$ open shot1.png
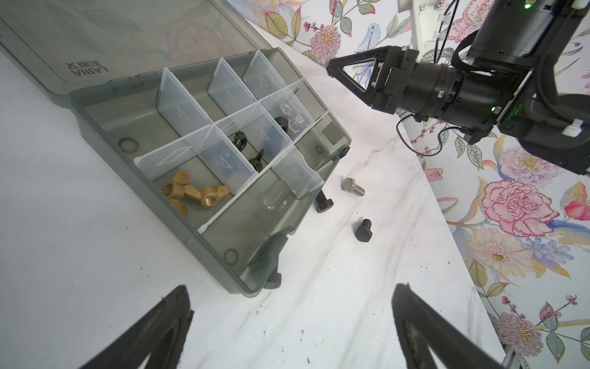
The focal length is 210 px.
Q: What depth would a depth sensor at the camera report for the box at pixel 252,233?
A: 23.8 centimetres.
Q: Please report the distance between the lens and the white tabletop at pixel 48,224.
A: 14.9 centimetres.
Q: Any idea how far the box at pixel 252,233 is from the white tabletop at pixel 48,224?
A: 16.0 centimetres.
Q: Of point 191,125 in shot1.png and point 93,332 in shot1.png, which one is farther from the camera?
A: Point 191,125 in shot1.png.
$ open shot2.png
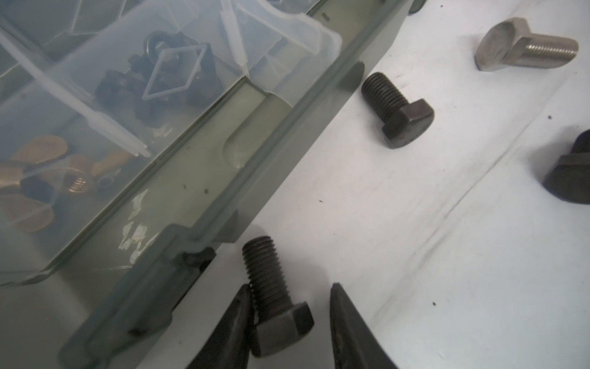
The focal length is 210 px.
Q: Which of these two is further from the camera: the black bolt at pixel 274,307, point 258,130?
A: Point 258,130.
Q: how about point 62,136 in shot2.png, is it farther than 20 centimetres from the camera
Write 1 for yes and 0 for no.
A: 0
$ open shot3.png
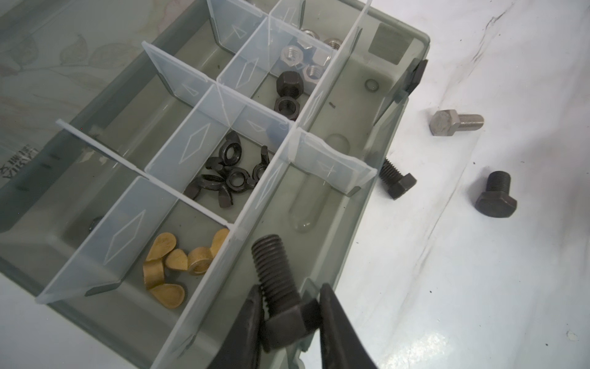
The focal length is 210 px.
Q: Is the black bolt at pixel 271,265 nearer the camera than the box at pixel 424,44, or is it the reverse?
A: The black bolt.
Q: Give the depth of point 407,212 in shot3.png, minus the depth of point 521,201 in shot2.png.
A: 7.8 centimetres.
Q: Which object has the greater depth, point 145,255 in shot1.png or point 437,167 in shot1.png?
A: Point 437,167 in shot1.png.
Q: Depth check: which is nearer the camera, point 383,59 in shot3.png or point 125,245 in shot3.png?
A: Point 125,245 in shot3.png.
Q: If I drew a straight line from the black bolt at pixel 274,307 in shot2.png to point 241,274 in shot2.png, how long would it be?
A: 2.6 centimetres.
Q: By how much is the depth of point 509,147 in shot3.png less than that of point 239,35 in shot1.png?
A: 13.7 centimetres.
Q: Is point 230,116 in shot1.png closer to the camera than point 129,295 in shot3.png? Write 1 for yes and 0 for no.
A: 0
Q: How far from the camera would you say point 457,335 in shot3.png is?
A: 16.3 centimetres.
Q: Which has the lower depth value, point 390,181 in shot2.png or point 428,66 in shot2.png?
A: Point 390,181 in shot2.png.
